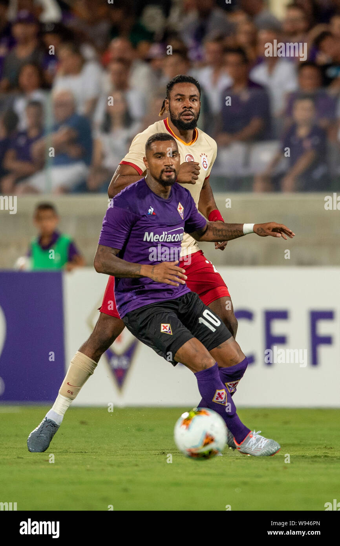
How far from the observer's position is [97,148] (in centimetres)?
1101

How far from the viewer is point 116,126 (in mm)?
10977

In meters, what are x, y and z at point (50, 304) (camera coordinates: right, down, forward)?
(-1.34, 0.35, 9.53)

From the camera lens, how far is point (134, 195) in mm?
5672

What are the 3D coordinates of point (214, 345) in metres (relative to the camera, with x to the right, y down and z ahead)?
(0.31, 0.51, 6.00)

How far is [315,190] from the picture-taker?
10844 mm

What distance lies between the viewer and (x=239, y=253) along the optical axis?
1122 centimetres

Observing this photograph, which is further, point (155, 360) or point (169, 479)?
point (155, 360)

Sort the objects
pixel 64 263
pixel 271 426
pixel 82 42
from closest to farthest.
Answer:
pixel 271 426, pixel 64 263, pixel 82 42

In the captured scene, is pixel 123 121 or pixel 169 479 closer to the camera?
pixel 169 479

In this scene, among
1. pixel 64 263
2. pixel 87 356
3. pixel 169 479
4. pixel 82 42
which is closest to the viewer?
pixel 169 479

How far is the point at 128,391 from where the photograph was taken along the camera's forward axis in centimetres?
927

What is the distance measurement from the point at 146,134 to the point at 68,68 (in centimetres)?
582

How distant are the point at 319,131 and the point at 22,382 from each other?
478 centimetres

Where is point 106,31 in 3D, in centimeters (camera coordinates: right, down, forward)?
(-95, -366, 1285)

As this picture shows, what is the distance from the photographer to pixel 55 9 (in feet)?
46.0

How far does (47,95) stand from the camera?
11211 mm

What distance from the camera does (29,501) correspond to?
4.70m

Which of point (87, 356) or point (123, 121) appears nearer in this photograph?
point (87, 356)

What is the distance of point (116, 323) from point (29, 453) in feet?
3.80

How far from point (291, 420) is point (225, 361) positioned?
2.66 m

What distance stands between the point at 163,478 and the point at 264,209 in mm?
6381

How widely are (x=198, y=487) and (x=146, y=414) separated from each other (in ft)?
13.0
